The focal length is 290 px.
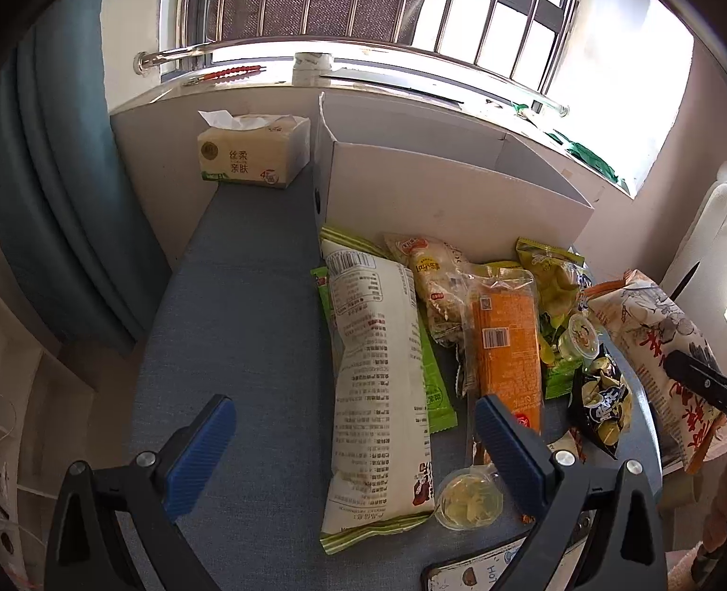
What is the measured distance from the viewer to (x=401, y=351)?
0.154 meters

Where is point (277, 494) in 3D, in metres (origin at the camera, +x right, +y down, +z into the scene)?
(-0.053, 0.122, 0.142)

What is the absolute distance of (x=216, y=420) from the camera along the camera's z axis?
0.085 m

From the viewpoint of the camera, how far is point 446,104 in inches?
16.21

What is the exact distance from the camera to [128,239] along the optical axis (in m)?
0.423

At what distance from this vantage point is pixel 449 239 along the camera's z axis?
27.4 centimetres

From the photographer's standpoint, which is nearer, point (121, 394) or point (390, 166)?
point (390, 166)

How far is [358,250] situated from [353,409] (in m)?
0.108

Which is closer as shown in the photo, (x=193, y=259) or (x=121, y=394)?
(x=193, y=259)

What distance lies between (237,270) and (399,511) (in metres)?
0.233

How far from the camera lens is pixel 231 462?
0.148 meters

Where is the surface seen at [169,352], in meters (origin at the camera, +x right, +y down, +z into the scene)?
(-0.152, 0.043, 0.187)

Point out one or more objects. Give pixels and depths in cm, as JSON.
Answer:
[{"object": "orange cracker pack", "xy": [506, 345], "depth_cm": 18.3}, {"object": "small jelly cup", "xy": [468, 500], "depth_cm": 14.8}, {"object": "long white-and-green snack pack", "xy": [379, 387], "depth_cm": 14.0}, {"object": "tissue pack", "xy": [252, 150], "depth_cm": 30.5}, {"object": "pale bread bag", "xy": [438, 279], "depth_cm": 22.2}, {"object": "yellow-green bag", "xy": [551, 279], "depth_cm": 24.6}]

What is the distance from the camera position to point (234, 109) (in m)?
0.356

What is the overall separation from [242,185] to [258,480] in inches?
13.73

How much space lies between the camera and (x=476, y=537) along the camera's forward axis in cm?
13.5

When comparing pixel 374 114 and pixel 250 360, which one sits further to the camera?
pixel 374 114

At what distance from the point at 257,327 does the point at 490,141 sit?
414 mm
